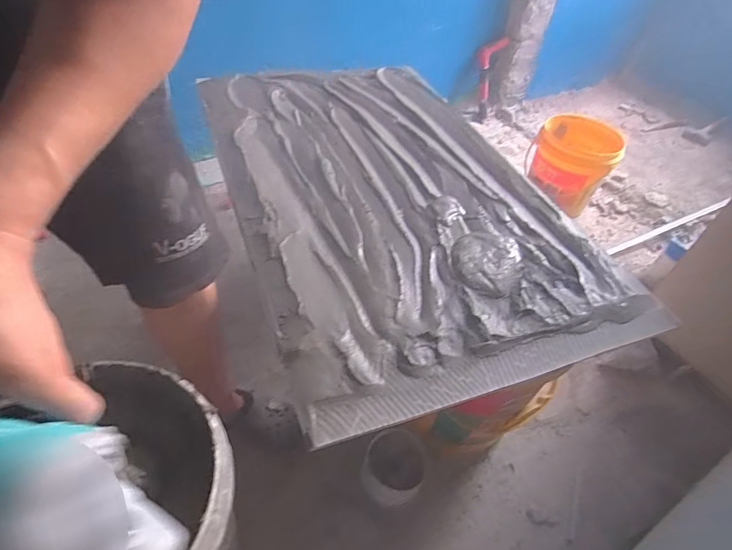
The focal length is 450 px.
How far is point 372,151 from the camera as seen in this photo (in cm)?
94.7

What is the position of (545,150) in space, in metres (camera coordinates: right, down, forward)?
(0.554, -0.383, 1.389)

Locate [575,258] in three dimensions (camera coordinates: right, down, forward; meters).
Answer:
(0.355, -0.029, 0.764)

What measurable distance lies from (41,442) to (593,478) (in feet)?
3.06

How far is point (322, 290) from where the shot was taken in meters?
0.65

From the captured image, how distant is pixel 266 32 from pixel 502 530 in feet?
5.80

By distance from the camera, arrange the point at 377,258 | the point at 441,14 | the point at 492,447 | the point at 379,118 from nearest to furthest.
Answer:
the point at 377,258 < the point at 492,447 < the point at 379,118 < the point at 441,14

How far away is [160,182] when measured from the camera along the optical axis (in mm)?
521

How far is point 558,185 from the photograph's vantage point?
1.35 m

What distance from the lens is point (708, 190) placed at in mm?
1505

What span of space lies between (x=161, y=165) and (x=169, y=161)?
12 mm

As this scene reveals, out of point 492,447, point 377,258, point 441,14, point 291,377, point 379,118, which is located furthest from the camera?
point 441,14

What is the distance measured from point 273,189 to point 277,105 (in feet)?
1.08

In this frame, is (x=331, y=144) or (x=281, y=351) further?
(x=331, y=144)

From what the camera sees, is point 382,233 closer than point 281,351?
No

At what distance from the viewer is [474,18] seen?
1623 mm

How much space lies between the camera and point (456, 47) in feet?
5.50

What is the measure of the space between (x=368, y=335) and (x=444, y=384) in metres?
0.12

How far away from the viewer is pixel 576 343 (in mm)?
665

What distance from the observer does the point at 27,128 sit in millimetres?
248

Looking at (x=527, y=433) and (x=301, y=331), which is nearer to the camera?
(x=301, y=331)

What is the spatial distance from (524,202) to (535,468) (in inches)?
20.80

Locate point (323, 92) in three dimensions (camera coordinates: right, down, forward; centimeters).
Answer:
(-10.4, -44.6, 109.9)
